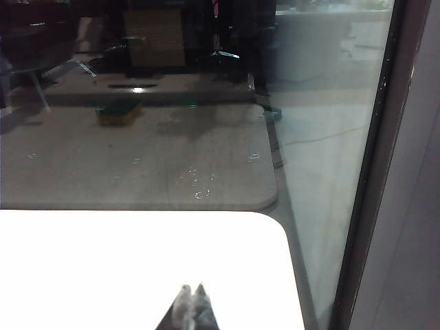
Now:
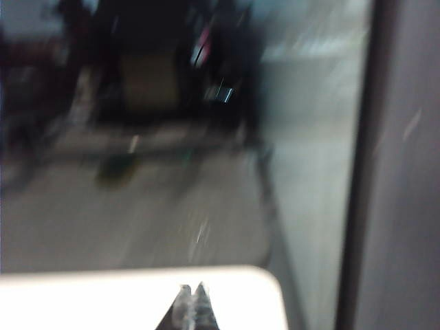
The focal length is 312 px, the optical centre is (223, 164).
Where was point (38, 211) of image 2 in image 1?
[37, 147]
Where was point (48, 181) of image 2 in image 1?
[47, 121]
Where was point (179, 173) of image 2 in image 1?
[183, 121]
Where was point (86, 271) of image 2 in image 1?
[86, 205]
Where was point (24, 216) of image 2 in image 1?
[21, 152]
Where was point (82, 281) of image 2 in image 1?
[81, 213]
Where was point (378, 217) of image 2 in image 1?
[397, 162]
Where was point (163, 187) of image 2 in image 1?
[167, 133]
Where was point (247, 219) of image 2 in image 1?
[253, 167]
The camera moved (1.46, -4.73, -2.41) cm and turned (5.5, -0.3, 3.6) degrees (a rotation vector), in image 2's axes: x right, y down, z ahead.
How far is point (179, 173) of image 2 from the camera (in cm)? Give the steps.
Same point in image 1: (183, 121)
Lens distortion: small
Corrected for the turn = (183, 121) rotated by (-5.5, 0.3, -3.6) degrees = (183, 154)
Shift in y = 154 − 173 = -19 px
Pixels from centre = 154 − 164 = -10 px
Depth = (focal length × move down − pixels from centre × move ahead) / shift = (312 × (-4.73) − (-10) × (-2.41)) / (-19) = (-1475.76 − 24.1) / (-19) = -1499.86 / (-19) = 78.9 cm
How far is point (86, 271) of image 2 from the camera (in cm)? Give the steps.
Same point in image 1: (86, 205)
Lens distortion: small
Corrected for the turn = (86, 205) rotated by (-5.5, 0.3, -3.6) degrees = (89, 244)
Shift in y = 244 − 271 = -27 px
Pixels from centre = 244 − 164 = 80 px
Depth = (focal length × move down − pixels from centre × move ahead) / shift = (312 × (-4.73) − 80 × (-2.41)) / (-27) = (-1475.76 − (-192.8)) / (-27) = -1282.96 / (-27) = 47.5 cm
